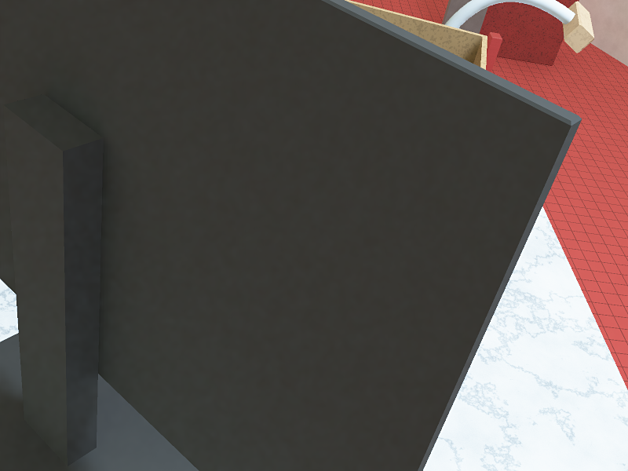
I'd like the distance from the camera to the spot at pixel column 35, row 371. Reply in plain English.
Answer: That's 52.5cm.
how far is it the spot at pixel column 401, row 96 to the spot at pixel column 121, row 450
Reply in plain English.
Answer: My estimate is 40.6cm.
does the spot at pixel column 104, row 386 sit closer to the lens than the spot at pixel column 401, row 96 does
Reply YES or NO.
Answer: NO
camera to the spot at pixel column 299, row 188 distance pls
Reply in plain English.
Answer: It's 32.3cm away.
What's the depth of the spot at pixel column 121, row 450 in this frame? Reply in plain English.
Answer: It's 57.0cm away.
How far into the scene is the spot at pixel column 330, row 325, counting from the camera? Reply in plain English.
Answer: Around 34.2cm.
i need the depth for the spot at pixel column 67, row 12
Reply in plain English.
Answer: 38.9cm or so.
